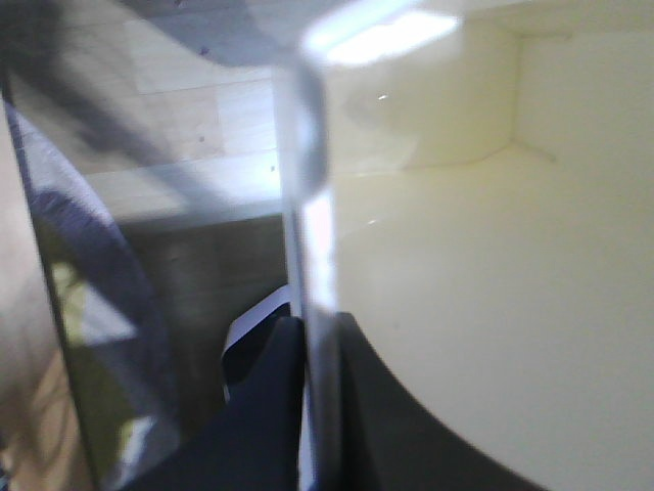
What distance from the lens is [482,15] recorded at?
46.5 centimetres

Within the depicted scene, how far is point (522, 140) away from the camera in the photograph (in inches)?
18.87

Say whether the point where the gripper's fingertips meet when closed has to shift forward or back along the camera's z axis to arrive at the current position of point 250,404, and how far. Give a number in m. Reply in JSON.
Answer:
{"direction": "back", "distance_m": 0.041}

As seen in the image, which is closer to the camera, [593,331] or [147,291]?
[593,331]

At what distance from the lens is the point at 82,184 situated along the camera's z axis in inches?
35.49

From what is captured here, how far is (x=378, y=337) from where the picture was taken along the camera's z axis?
0.874 ft

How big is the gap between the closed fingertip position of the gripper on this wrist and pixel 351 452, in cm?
5.3

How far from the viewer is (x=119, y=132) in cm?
89.6

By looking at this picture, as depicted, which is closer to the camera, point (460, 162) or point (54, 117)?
point (460, 162)

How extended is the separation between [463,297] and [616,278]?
86mm

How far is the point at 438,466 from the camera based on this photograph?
6.2 cm

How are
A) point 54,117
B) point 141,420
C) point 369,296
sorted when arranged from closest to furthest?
point 369,296 < point 54,117 < point 141,420

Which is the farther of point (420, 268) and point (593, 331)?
point (420, 268)

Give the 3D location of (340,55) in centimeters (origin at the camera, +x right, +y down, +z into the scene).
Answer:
(2.5, -16.2, 48.1)

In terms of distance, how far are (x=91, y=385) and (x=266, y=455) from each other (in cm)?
103.4

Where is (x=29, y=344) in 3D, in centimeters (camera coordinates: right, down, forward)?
(-36.6, 15.1, 65.5)

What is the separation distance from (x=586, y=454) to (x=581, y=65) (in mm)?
312

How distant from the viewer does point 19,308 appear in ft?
2.11

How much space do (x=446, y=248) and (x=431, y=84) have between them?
209 millimetres

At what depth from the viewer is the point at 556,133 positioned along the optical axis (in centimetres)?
43.6

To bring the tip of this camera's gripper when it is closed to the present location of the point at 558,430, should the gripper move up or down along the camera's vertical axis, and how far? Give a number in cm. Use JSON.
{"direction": "down", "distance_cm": 5.5}

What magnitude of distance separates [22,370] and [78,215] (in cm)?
34.2

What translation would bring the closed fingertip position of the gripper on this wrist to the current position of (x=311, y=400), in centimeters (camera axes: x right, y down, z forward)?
(-0.1, 1.2, 0.4)

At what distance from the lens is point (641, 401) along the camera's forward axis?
21.0 centimetres

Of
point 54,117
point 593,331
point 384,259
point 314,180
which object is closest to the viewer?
point 314,180

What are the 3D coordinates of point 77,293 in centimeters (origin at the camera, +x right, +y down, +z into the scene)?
(-43.5, 12.2, 93.4)

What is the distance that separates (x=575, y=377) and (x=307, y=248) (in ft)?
0.61
